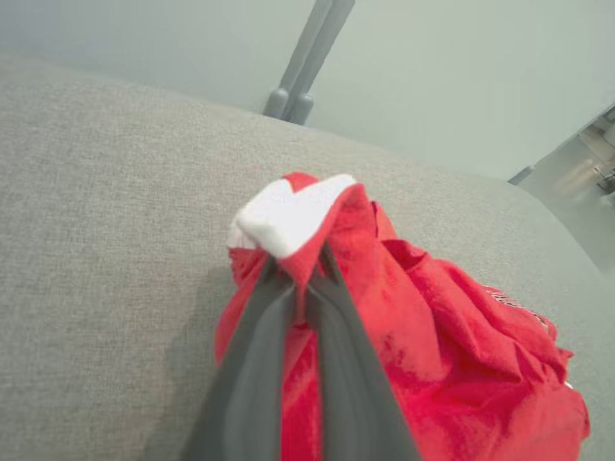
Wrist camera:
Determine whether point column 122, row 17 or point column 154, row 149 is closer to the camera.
point column 154, row 149

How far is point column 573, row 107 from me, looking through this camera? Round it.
0.88 m

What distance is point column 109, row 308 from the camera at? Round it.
0.14 m

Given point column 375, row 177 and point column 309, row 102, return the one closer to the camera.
point column 375, row 177

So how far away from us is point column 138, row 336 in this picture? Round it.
0.14 m

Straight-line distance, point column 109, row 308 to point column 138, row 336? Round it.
0.02 m

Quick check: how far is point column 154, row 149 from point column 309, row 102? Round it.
0.47 m

